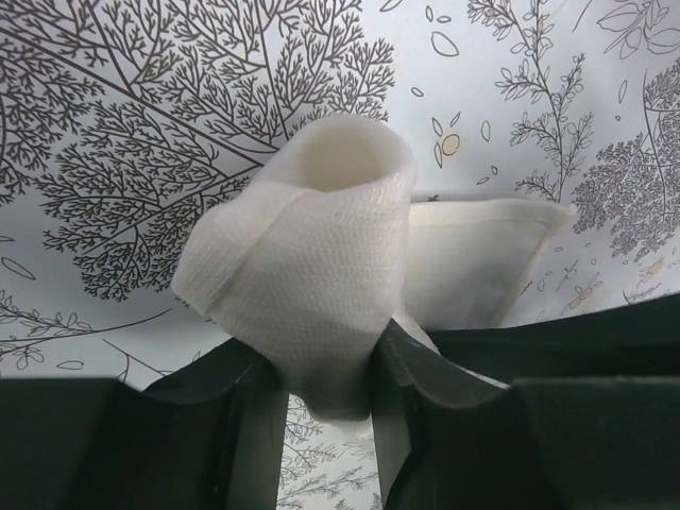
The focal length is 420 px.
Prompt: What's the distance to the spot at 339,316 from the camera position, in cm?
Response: roughly 10.3 centimeters

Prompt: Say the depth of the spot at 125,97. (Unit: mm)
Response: roughly 93 millimeters

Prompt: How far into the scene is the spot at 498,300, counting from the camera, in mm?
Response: roughly 202 millimeters

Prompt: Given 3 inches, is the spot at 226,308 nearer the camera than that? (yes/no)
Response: no

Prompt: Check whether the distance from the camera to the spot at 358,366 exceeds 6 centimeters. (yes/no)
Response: yes

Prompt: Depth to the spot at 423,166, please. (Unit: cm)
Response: roughly 13.8 centimeters

